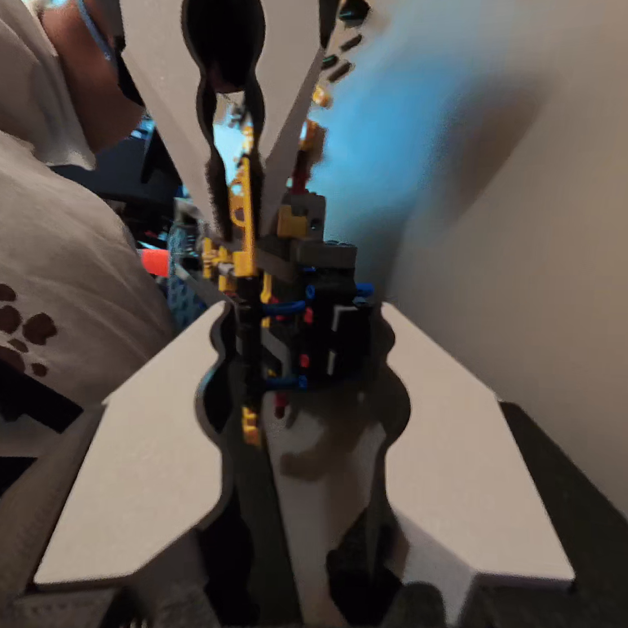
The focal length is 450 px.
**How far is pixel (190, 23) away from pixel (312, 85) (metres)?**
I'd say 0.043 metres.

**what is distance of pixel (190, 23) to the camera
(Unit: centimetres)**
Around 15.6 centimetres.

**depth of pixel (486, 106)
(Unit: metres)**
Roughly 0.173 metres from the viewpoint.

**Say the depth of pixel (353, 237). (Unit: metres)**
Around 0.225 metres.

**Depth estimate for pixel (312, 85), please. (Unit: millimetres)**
I'd say 158 millimetres.

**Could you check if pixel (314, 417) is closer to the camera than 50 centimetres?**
yes

